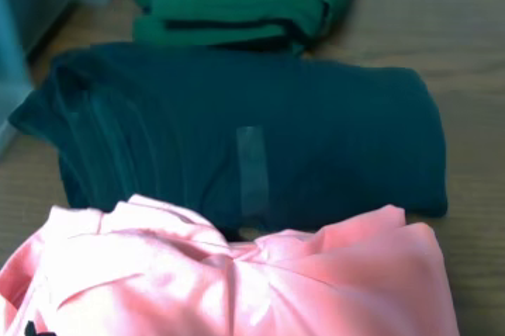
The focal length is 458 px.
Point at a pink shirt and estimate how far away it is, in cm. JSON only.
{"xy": [253, 322], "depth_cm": 16.5}
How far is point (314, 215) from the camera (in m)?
0.215
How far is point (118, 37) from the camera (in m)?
0.303
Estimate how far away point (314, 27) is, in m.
0.293
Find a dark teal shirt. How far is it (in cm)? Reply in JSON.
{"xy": [253, 139], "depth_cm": 22.0}
